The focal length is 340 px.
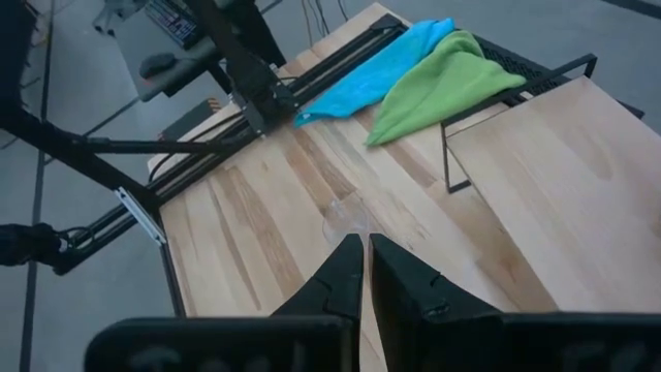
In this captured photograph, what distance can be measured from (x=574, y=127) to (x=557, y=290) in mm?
205

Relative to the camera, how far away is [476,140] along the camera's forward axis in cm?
44.3

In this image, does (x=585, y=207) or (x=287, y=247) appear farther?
(x=287, y=247)

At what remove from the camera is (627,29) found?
161.6cm

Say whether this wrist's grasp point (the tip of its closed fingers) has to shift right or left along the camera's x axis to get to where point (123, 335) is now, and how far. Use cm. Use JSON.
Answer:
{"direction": "left", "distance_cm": 3.3}

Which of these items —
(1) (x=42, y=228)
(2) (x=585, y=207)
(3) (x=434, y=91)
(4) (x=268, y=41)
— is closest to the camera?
(2) (x=585, y=207)

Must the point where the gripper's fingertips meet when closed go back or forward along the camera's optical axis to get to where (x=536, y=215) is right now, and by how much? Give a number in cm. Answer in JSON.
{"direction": "forward", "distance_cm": 26.3}

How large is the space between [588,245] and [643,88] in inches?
63.69

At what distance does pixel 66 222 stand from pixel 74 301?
0.712 m

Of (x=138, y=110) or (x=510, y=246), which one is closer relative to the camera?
(x=510, y=246)

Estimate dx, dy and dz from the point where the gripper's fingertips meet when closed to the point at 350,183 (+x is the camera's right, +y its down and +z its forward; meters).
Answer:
(0.026, -0.029, 0.551)

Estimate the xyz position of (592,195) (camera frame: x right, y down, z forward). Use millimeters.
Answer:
(284, 8, 363)

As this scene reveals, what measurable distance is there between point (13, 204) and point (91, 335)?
1815mm

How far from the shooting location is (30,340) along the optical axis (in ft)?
6.559

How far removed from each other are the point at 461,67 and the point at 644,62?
144.5cm

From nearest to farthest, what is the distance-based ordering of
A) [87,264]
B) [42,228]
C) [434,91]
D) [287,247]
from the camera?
[287,247]
[434,91]
[42,228]
[87,264]

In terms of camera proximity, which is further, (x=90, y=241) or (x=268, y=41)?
(x=268, y=41)

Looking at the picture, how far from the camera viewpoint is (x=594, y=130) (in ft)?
1.300

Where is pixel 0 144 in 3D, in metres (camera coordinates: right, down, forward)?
(-3.510, -0.472, 3.529)

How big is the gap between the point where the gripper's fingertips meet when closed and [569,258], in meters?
0.333

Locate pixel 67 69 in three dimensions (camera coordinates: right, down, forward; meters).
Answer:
(-3.111, -1.400, 3.912)

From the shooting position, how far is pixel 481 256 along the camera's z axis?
51.1 centimetres

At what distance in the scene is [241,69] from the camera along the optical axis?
681mm

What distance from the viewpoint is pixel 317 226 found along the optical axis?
0.637 metres

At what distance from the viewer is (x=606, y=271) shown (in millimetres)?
326

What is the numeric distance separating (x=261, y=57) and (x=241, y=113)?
0.989 feet

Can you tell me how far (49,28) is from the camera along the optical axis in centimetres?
477.5
